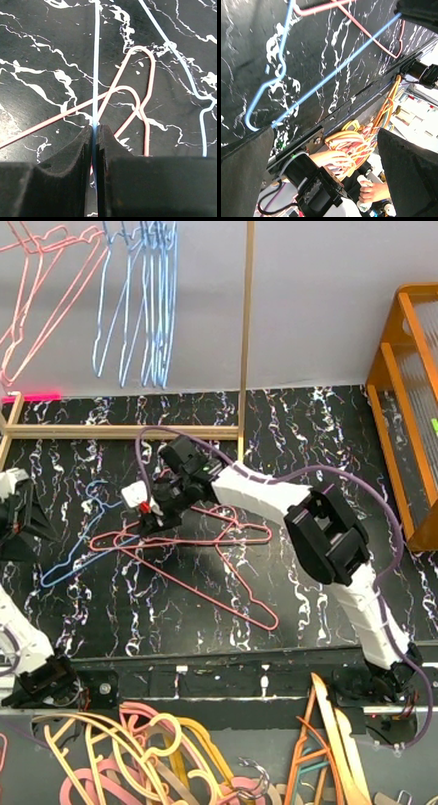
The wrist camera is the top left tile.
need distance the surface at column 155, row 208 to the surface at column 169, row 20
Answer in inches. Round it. Somewhere around 11 in.
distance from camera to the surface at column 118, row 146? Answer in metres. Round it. Around 0.10 m.
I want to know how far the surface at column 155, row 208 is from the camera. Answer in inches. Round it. 1 in or so.
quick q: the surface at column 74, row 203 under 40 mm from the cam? no
